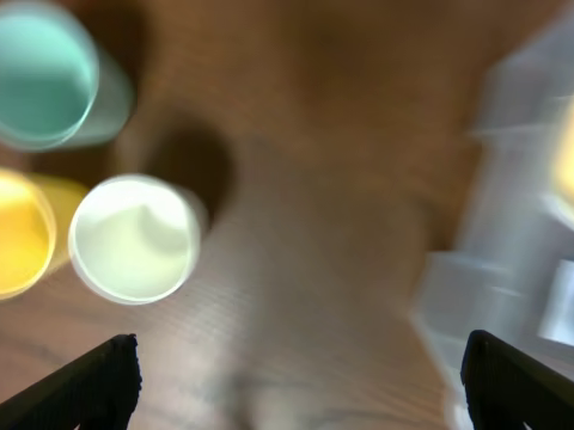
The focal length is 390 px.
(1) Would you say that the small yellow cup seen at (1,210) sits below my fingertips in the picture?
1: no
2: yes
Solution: 1: no
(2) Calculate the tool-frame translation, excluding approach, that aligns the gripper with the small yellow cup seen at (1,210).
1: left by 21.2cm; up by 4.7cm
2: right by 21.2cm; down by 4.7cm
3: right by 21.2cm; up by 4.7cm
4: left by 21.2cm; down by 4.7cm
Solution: 4: left by 21.2cm; down by 4.7cm
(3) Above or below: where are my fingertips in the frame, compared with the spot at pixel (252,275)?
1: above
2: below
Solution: 2: below
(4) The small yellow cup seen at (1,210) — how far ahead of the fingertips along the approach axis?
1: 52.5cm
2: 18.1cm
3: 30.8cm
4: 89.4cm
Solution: 2: 18.1cm
